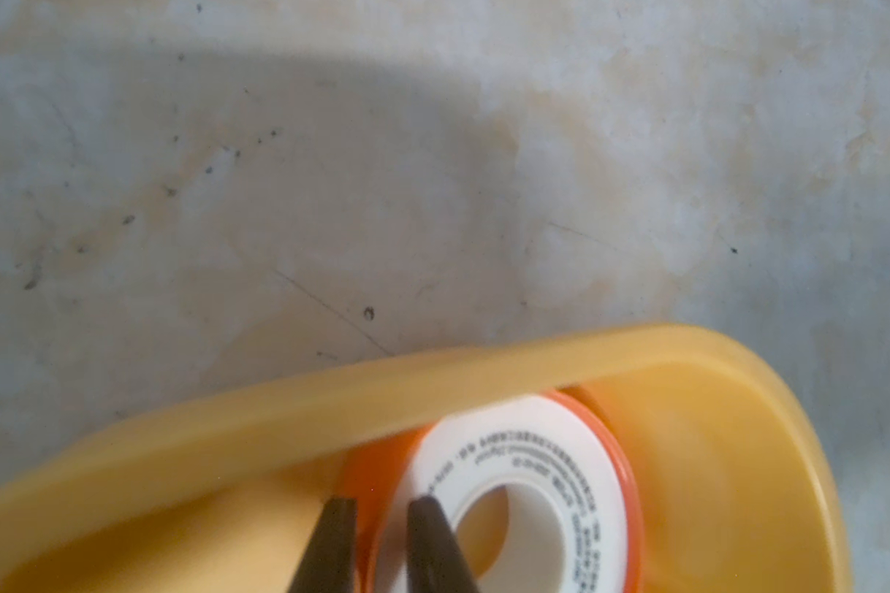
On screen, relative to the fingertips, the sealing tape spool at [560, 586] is lower.
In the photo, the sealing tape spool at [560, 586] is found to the right of the gripper.
